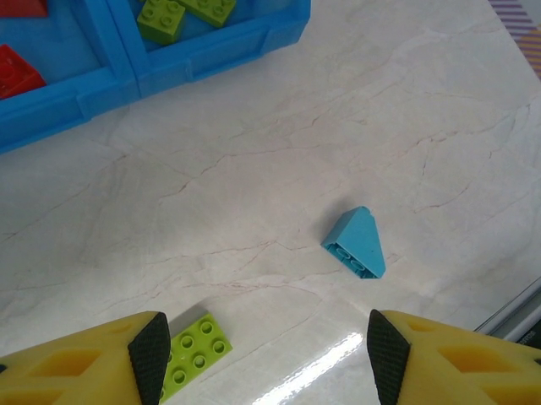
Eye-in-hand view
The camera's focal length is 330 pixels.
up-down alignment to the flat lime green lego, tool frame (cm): down 12.4
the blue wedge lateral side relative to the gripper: right
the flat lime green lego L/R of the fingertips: left
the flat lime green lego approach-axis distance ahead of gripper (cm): 9.2
